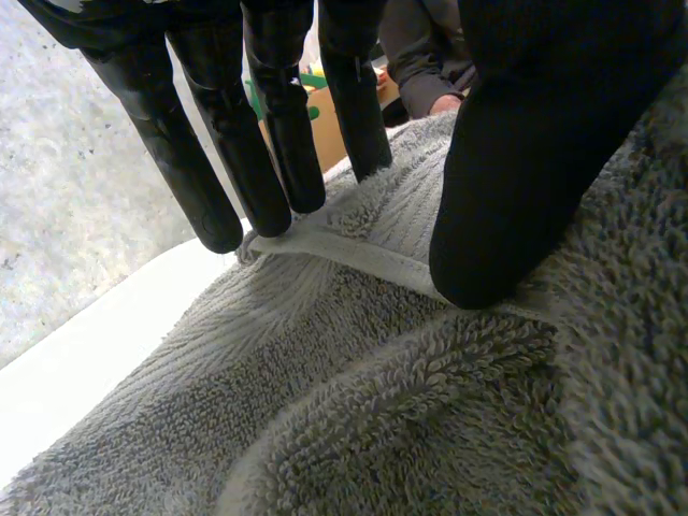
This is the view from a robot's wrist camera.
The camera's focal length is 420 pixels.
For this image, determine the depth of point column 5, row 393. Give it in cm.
I'd estimate 39.8 cm.
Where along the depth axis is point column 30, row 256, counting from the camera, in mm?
578 mm.
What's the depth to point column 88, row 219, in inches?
Point column 88, row 219 sits about 26.4 in away.
